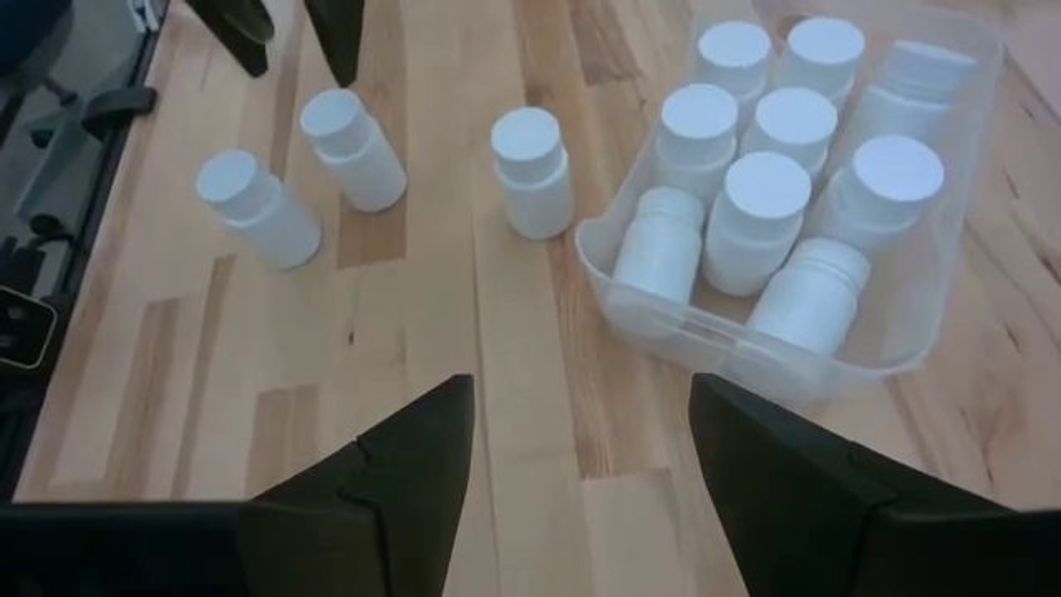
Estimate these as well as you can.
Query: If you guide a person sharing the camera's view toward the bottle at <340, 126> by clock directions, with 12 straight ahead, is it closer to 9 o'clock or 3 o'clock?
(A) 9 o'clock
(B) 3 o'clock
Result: A
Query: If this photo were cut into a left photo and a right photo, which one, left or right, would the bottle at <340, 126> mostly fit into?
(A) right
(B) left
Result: B
